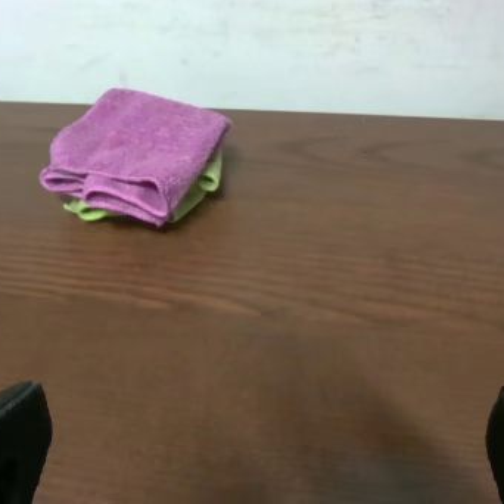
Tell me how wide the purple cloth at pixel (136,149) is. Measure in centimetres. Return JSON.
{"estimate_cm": 12.8}

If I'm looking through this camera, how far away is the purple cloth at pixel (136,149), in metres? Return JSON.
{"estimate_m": 0.399}

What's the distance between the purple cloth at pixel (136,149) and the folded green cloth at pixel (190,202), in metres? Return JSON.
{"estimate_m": 0.063}

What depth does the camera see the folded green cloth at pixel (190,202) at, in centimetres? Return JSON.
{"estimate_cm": 41.0}

